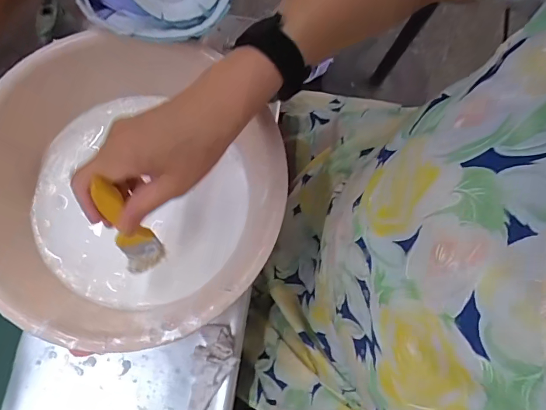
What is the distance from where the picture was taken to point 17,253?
412mm

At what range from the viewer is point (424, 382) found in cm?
25.7

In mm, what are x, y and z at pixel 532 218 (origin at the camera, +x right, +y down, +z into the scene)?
(130, 7, 225)

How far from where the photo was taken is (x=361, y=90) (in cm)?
130.4

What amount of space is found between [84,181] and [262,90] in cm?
14.5

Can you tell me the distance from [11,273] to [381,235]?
1.116ft

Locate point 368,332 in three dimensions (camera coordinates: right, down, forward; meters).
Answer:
(0.069, 0.093, 0.314)

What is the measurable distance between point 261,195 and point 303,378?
0.23 metres

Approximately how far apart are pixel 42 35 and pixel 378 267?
45.7cm

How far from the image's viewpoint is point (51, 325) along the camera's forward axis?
361 mm

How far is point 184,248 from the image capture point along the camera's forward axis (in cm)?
44.7

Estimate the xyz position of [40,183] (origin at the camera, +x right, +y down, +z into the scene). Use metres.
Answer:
(-0.269, -0.024, 0.466)

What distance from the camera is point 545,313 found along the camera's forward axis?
209 mm

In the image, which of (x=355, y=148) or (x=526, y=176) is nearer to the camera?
(x=526, y=176)

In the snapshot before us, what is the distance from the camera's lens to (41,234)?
0.45 metres

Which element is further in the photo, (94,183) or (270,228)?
(270,228)

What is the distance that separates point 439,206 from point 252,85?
0.499 feet

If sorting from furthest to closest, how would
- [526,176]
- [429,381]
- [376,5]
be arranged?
[376,5] > [429,381] > [526,176]

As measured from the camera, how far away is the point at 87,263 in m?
0.45

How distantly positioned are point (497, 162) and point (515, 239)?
0.04 m

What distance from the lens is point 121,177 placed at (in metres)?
0.29

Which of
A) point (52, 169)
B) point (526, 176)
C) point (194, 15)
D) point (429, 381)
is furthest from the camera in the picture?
point (52, 169)

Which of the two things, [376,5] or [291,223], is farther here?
[291,223]
